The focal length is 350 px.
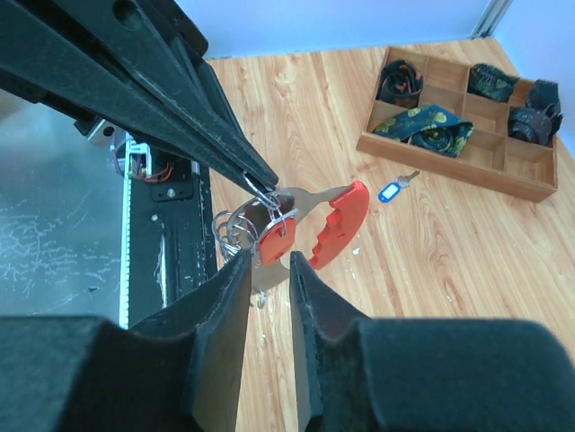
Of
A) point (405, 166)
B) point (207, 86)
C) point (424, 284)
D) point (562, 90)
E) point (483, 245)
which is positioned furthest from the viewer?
point (562, 90)

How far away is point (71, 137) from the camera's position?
65.3cm

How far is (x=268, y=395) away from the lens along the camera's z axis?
18.66 inches

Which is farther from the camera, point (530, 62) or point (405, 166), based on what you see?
point (530, 62)

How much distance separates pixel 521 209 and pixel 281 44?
61.7 centimetres

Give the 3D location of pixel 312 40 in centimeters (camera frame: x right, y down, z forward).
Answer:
(6.5, -41.1, 82.5)

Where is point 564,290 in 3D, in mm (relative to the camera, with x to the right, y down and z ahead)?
(453, 124, 559)

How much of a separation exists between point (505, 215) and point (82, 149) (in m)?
0.777

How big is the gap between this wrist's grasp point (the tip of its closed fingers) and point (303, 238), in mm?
434

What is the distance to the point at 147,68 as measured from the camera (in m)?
0.122

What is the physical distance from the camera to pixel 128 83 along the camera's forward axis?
0.407 feet

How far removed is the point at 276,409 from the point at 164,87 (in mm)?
461

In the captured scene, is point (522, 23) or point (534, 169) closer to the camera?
point (534, 169)

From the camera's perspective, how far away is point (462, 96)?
2.233ft

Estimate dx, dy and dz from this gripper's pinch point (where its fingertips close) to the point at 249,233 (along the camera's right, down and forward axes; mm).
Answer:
(-10, -10, 13)

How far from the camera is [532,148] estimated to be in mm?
636

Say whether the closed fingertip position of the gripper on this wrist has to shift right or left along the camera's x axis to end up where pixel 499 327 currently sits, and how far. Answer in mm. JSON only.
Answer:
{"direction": "right", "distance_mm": 27}

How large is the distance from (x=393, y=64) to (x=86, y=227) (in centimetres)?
62.2

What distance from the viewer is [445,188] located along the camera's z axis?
638 millimetres

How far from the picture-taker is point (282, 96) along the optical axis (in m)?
0.723

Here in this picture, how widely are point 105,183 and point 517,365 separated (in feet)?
2.209

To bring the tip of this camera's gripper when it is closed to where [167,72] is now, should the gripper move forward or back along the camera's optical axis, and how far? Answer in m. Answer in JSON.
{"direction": "back", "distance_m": 0.024}

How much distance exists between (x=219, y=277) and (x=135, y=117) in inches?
2.64

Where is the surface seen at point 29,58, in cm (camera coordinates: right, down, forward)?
(-8.0, -4.9, 10.8)

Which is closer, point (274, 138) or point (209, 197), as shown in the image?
point (209, 197)

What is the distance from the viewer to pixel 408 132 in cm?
62.4

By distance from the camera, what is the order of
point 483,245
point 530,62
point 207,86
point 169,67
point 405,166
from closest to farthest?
point 169,67
point 207,86
point 483,245
point 405,166
point 530,62
